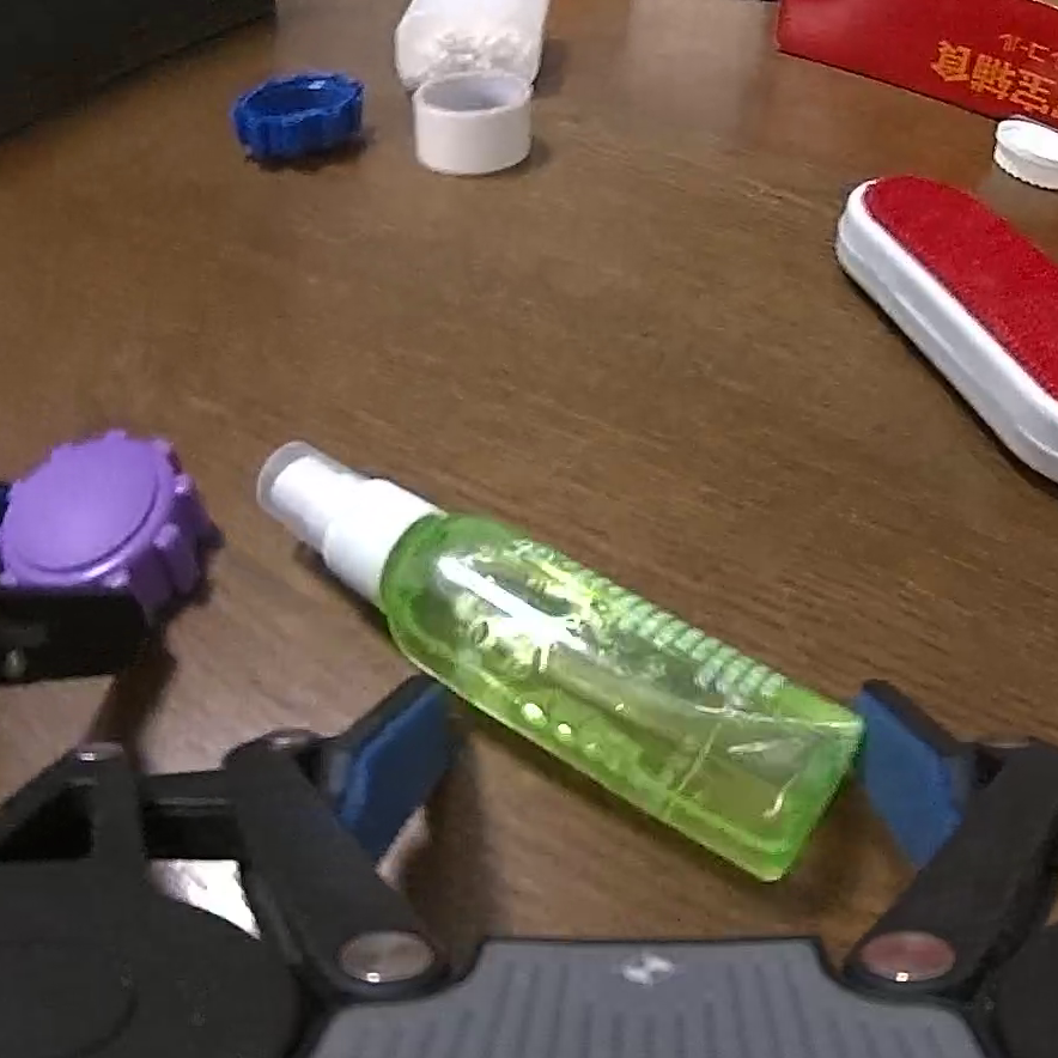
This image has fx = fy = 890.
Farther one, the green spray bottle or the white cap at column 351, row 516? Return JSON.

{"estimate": "white cap"}

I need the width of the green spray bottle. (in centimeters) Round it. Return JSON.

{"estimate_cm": 3}

